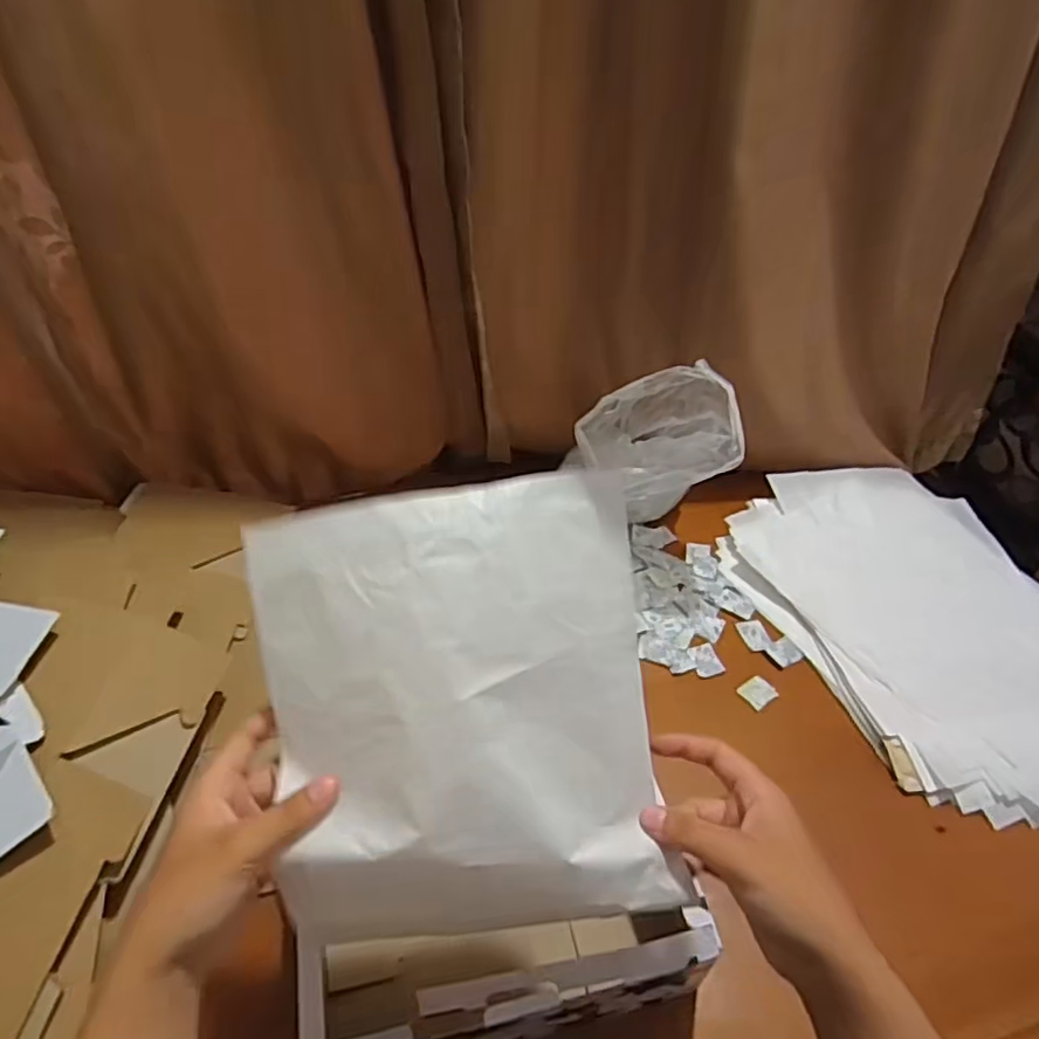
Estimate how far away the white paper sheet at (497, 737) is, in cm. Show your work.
Edges: (433, 490), (494, 929)
Real size ≈ 23.1 cm
Size in the image = √((494 − 433)² + (929 − 490)²) = 443 px
Focal length ≈ 700 px
Depth = focal length × real size ÷ size in the image = 700 × 23.1 ÷ 443 = 36.5 cm
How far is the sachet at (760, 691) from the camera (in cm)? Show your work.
Edges: (745, 681), (769, 704)
Real size ≈ 3.6 cm
Size in the image = √((769 − 745)² + (704 − 681)²) = 33 px
Depth = focal length × real size ÷ size in the image = 700 × 3.6 ÷ 33 = 76.4 cm
